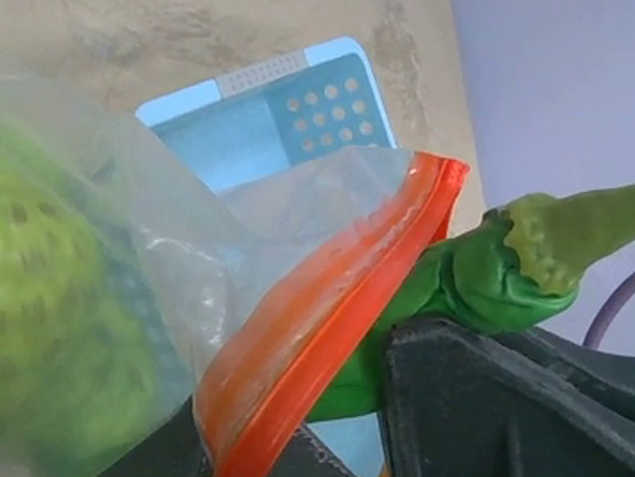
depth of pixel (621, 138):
727 mm
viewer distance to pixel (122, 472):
84 mm
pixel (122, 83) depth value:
394 mm
